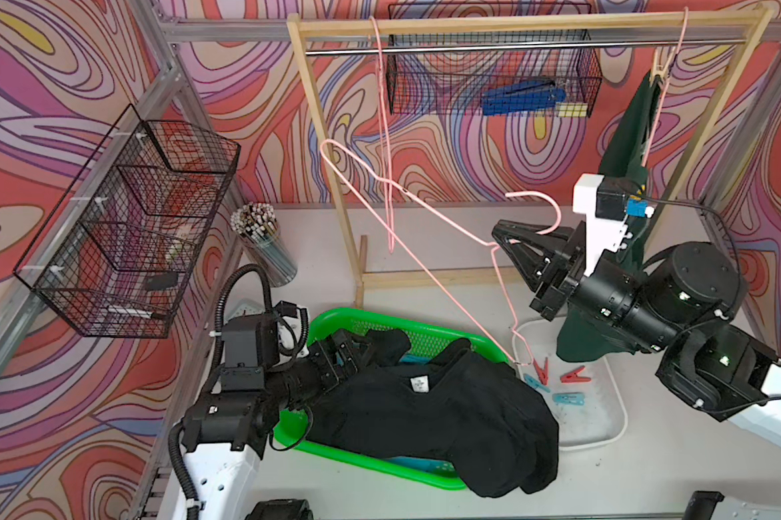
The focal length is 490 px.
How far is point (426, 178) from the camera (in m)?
1.214
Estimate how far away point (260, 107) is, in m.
1.056
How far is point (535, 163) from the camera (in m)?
1.181
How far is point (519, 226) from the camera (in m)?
0.513
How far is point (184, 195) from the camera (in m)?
1.002
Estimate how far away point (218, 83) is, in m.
1.004
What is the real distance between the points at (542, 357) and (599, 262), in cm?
52.1
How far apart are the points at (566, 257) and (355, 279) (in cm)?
65.0
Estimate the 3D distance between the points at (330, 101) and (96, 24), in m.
0.409
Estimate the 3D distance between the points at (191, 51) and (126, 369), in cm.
60.5
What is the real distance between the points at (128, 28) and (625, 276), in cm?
91.3
